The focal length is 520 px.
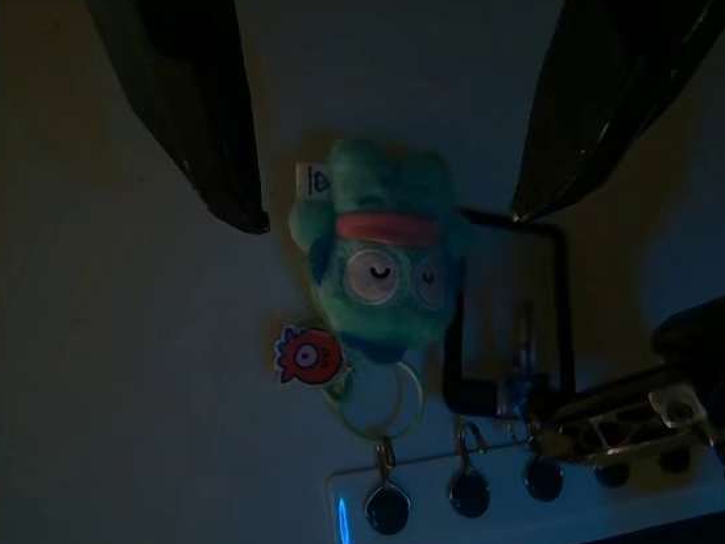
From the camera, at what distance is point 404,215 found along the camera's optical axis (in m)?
0.24

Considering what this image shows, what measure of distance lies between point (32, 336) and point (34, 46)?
0.13 metres

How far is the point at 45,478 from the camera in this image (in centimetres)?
20.4

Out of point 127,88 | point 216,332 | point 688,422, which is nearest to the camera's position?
point 127,88

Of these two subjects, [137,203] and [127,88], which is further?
[137,203]

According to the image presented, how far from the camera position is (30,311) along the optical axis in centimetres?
21.6

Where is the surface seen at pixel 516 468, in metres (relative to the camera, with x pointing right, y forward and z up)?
(0.078, 0.268, -0.100)

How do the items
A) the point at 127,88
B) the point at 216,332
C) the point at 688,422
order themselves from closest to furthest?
the point at 127,88 → the point at 688,422 → the point at 216,332

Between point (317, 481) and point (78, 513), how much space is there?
0.10 metres

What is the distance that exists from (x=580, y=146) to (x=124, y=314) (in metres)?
0.20

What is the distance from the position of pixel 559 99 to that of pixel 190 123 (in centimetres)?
6.4

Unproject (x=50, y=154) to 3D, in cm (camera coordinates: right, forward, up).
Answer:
(-13.9, 23.3, 5.2)

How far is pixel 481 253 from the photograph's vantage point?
0.29 meters

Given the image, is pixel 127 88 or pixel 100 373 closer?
pixel 127 88

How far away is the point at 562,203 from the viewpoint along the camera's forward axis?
105 mm

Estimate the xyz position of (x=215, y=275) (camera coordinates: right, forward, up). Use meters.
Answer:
(-0.068, 0.241, -0.002)

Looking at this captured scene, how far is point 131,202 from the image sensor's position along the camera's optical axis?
23.8 cm

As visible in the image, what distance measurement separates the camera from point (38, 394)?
0.21m

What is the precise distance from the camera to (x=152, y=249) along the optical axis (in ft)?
0.77

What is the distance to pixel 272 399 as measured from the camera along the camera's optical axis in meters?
0.24

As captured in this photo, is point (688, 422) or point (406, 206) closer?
point (688, 422)

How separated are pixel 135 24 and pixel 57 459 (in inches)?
8.00

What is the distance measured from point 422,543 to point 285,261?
0.15m
